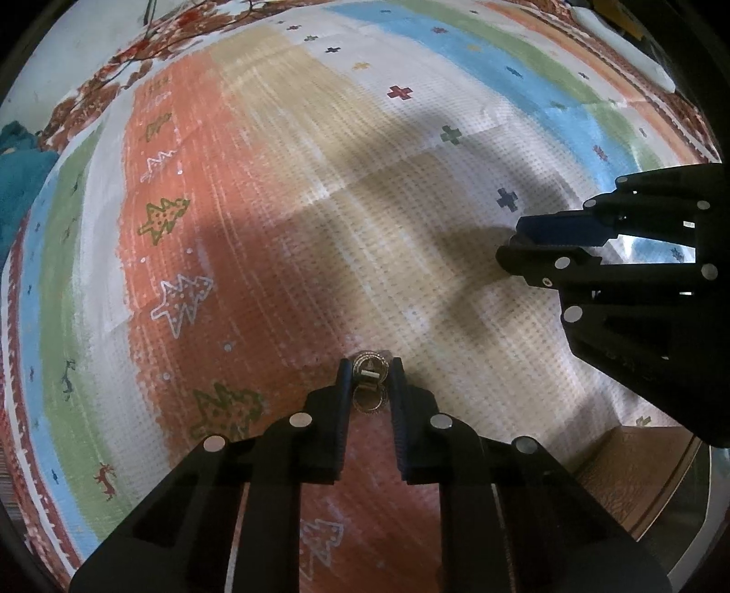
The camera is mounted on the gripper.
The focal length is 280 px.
Q1. Give me the range from the camera to the spot at <302, 367>. Give it in cm. Just the number.
A1. 11.8

Q2. Which is closer: the spot at <155, 135>, the spot at <513, 419>?
A2. spot at <513, 419>

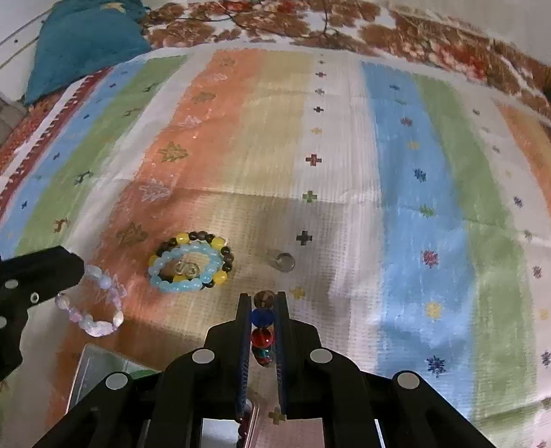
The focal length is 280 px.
Q3. Give me the range from the camera to the spot at <480, 282>. Give it in cm. Just the number.
A3. 24.8

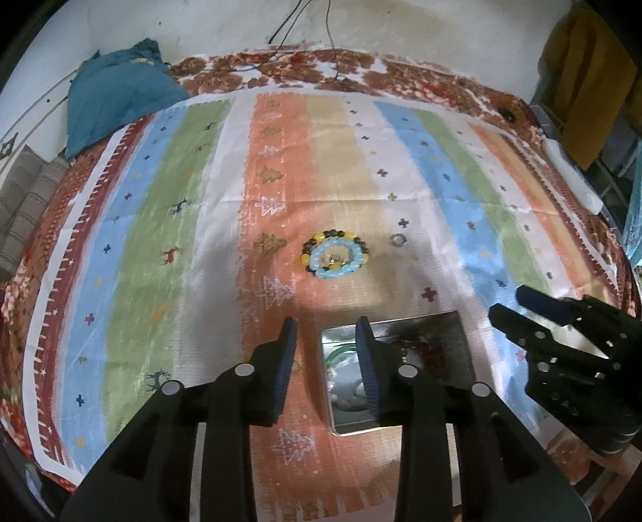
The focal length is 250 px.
Q4. Give me the range from the camera to the spot at <527, 305>. Give it in cm. Just the number.
A4. 15.0

